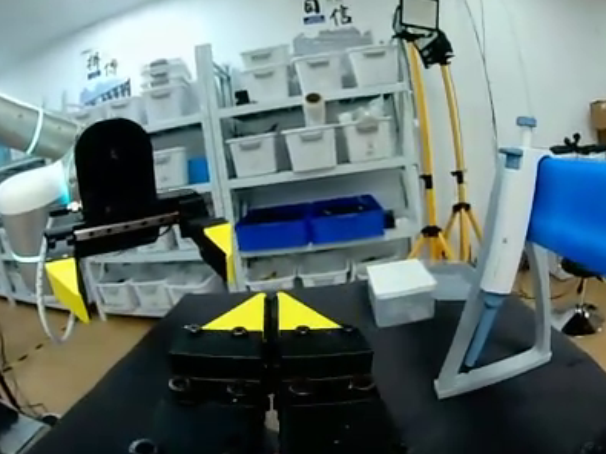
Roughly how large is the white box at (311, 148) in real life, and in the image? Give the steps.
Physical size ~ 24.8 cm
Edge pixels: (289, 151), (335, 146)
Size in pixels = sqrt((335 - 289)**2 + (151 - 146)**2) = 46 px
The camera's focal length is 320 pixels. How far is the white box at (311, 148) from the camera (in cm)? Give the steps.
Depth = focal length * physical size / size in pixels = 320 * 24.8 / 46 = 172.5 cm
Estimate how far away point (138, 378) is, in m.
0.395
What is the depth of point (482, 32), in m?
2.030
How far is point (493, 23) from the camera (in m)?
2.009
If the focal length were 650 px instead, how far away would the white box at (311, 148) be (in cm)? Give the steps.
Depth = focal length * physical size / size in pixels = 650 * 24.8 / 46 = 350.4 cm
